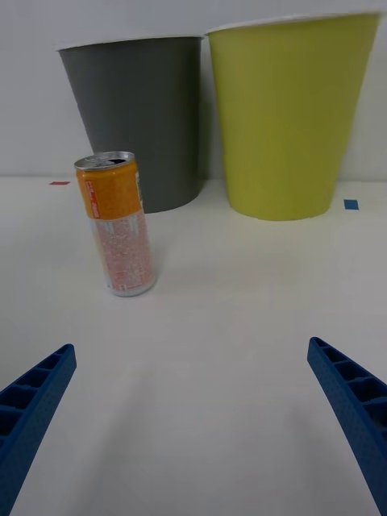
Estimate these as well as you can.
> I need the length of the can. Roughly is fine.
approximately 5 inches
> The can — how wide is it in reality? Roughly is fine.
approximately 2 inches
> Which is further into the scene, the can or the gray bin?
the gray bin
